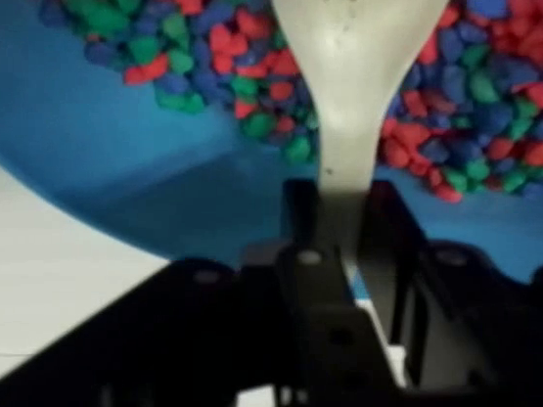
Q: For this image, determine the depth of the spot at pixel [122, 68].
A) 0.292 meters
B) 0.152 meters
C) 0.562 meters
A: B) 0.152 meters
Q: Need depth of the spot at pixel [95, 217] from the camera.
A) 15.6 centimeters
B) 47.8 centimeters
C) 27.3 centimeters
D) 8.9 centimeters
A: A) 15.6 centimeters
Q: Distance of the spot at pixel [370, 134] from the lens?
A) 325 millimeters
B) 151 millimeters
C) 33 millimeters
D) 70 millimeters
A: B) 151 millimeters
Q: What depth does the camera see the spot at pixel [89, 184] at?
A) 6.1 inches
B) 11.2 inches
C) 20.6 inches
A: A) 6.1 inches
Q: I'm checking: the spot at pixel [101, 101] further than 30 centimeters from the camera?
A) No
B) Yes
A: A) No
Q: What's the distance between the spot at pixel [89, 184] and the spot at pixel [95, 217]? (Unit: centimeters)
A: 0.8 centimeters.
